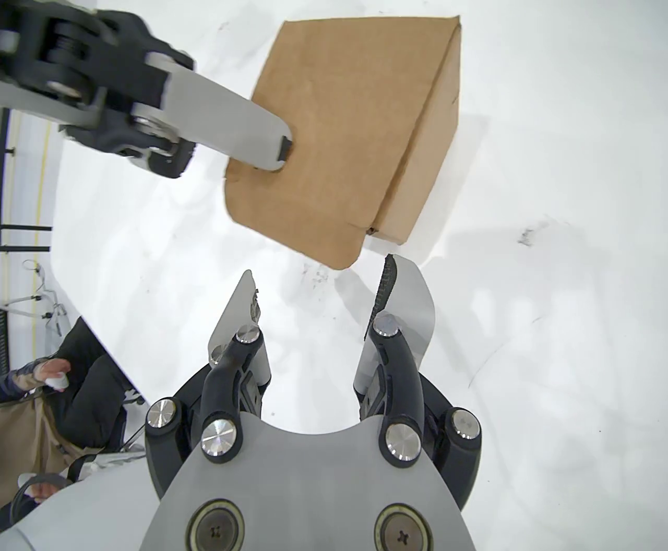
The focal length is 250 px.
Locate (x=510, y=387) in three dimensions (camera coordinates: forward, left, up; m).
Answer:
(0.140, -0.117, -0.069)

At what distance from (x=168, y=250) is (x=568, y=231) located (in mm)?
353

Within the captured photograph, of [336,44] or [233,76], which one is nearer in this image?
[336,44]

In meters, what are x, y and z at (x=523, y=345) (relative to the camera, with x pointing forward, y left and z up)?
(0.135, -0.121, -0.042)

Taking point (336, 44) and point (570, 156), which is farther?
point (570, 156)

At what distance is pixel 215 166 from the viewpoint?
0.250 meters

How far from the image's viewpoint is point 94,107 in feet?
0.274

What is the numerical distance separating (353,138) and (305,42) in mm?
51

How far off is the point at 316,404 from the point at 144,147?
0.673 ft

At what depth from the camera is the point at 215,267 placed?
0.845ft

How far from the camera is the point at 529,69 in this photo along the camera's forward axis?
124 millimetres

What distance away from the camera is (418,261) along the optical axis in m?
0.162

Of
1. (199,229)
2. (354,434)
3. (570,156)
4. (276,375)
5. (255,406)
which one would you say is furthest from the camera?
(199,229)

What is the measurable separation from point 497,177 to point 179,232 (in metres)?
0.297

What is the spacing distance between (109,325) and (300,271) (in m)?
0.347

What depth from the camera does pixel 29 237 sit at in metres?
1.781

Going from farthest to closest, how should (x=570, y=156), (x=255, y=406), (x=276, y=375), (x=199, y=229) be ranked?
(x=199, y=229) > (x=276, y=375) > (x=570, y=156) > (x=255, y=406)

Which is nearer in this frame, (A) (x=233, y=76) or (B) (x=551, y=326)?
(B) (x=551, y=326)

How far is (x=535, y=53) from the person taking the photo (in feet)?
0.400

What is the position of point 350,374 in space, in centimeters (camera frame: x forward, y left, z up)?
(19.1, -2.7, -7.9)

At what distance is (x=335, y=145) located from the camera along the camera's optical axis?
9.6 centimetres

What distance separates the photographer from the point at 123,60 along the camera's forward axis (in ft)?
0.228

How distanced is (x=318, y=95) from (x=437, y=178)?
95mm
